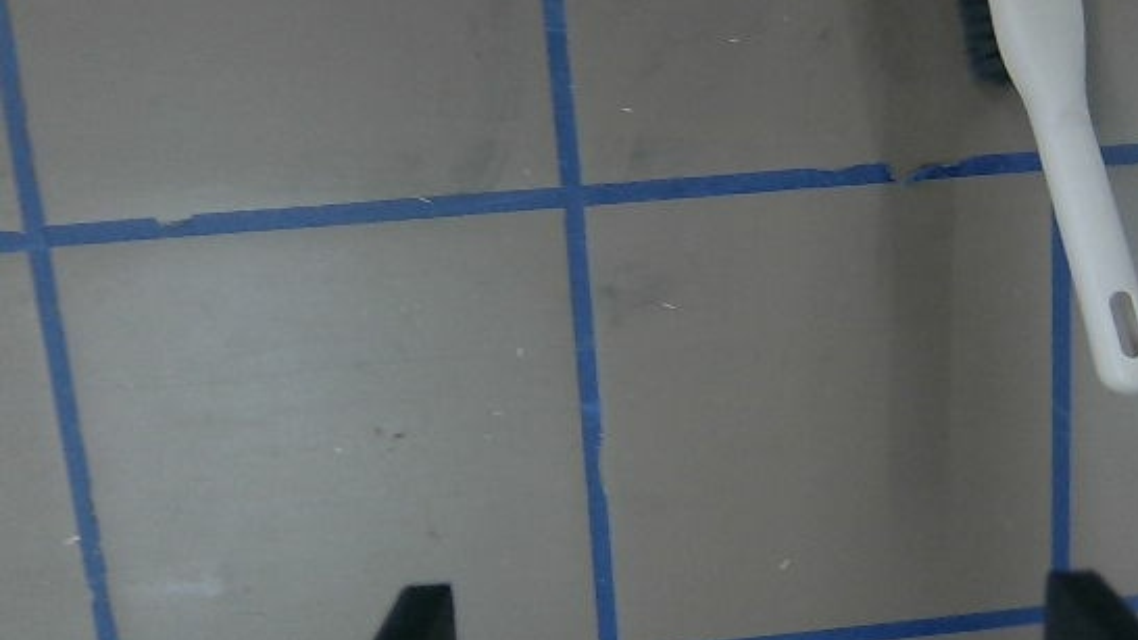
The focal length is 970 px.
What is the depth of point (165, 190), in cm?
43.7
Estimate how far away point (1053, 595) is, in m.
0.14
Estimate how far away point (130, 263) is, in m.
0.44
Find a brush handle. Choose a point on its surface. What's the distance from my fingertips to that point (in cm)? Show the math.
Where the fingertips would meet: pixel (743, 599), depth ≈ 16.0 cm
Brush handle: pixel (1122, 342), depth ≈ 39.6 cm
Ahead = object depth - fingertip depth = 39.6 - 16.0 = 23.6 cm
Right of the fingertips ≈ 17.3 cm
Down from the fingertips ≈ -2.0 cm
Total distance = sqrt(ahead^2 + right^2 + down^2) = sqrt(23.6^2 + 17.3^2 + (-2.0)^2) = 29.3 cm
